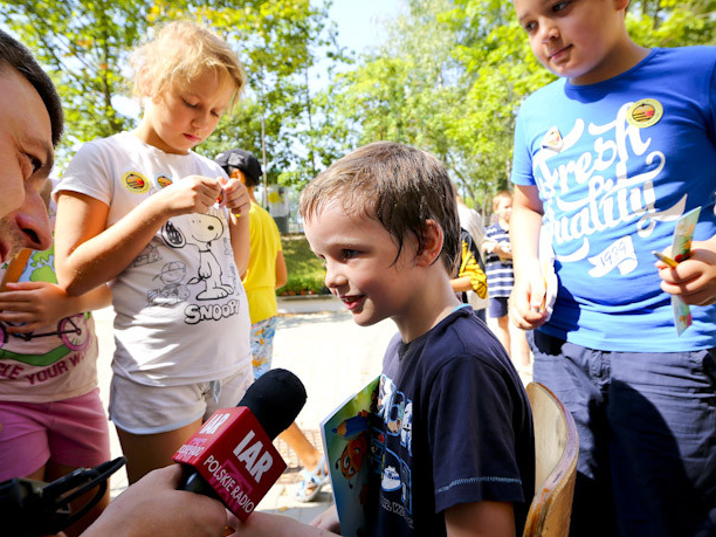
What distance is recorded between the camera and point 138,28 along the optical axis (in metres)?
10.8

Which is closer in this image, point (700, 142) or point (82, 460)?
point (700, 142)

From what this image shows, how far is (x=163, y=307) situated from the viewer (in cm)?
208

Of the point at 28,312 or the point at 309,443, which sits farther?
the point at 309,443

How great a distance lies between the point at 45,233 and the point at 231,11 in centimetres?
1032

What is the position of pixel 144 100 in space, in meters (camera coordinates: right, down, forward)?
(-0.96, -0.76, 2.30)

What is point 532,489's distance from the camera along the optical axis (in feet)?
4.89

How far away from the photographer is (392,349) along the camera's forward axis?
1.80 m

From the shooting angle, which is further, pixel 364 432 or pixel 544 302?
pixel 544 302

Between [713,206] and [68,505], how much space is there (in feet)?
6.81

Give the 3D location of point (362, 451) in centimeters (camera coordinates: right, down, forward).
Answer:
(1, 55, 155)

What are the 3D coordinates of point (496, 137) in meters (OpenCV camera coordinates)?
(6.25, -5.89, 22.50)

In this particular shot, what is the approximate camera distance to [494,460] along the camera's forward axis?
1.20m

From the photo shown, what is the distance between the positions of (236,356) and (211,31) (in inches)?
59.6

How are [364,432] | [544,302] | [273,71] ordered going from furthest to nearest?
[273,71], [544,302], [364,432]

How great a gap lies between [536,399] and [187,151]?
183 centimetres

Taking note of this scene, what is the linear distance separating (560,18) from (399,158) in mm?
835

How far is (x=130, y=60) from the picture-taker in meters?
2.37

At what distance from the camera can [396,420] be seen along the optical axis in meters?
1.47

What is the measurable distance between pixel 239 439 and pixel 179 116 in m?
1.55

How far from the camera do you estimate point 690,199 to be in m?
1.70

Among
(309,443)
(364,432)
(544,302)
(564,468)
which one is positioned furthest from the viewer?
(309,443)

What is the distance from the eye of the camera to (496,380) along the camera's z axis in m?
1.30
